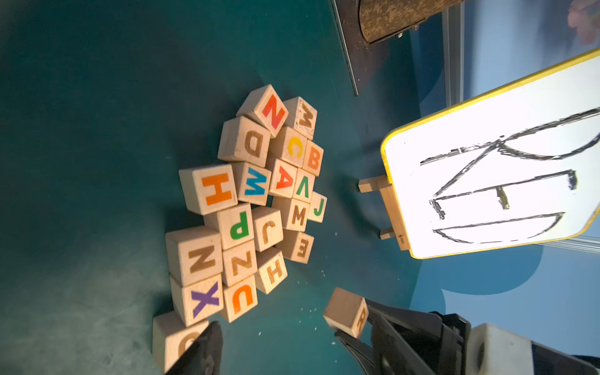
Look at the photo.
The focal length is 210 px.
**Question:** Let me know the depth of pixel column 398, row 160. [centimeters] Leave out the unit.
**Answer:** 30.0

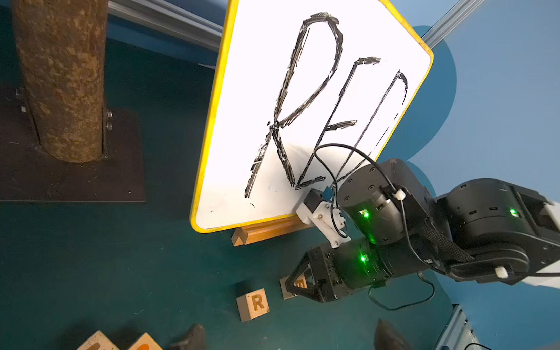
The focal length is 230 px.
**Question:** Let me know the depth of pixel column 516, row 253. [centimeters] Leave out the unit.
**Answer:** 17.7

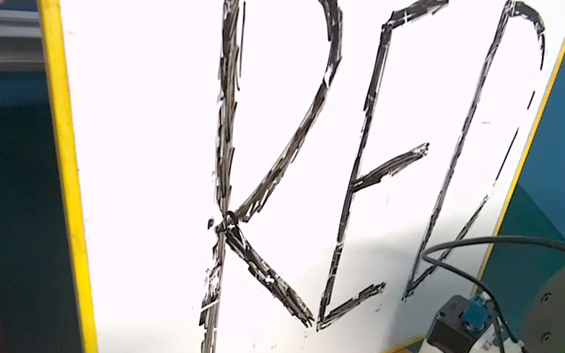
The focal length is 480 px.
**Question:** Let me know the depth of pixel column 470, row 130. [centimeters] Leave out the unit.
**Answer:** 33.6

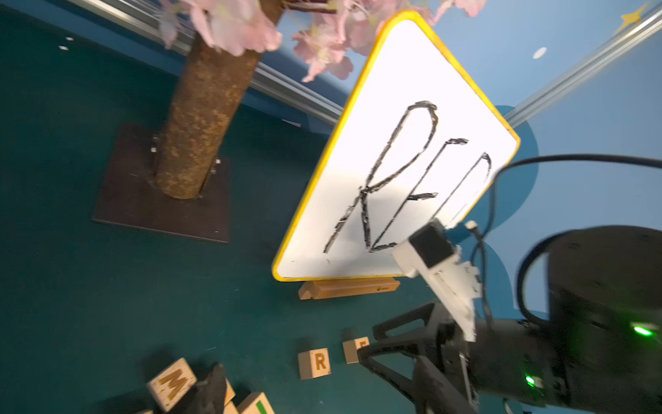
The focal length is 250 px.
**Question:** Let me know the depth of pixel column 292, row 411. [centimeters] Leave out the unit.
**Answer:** 28.5

